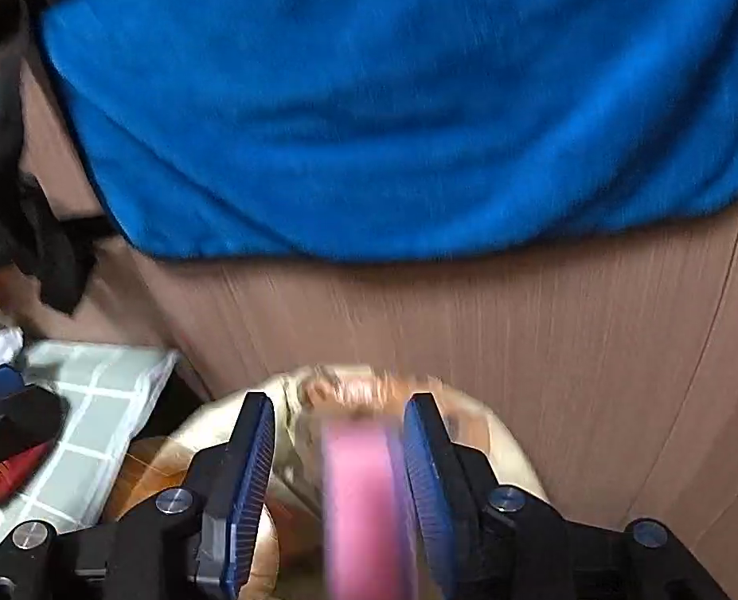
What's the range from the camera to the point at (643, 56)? 15.8cm
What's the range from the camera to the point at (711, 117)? 16.5cm
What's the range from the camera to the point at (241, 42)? 18.6cm
